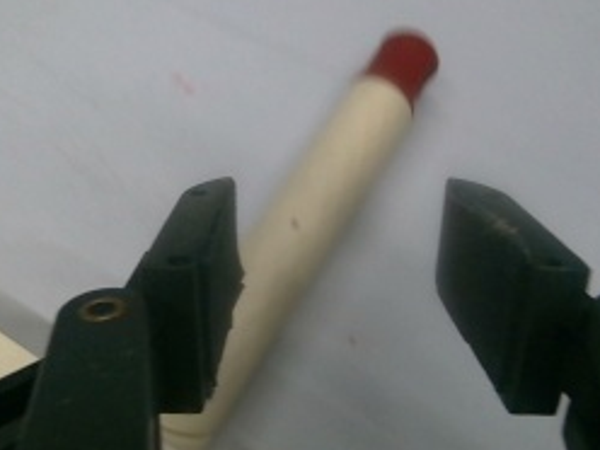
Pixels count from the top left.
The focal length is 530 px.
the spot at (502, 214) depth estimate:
8.6 centimetres
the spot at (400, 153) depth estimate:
18.3 centimetres
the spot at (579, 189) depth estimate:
18.4 centimetres
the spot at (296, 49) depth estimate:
20.1 centimetres
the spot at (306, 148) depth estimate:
18.0 centimetres
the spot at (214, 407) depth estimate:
13.5 centimetres
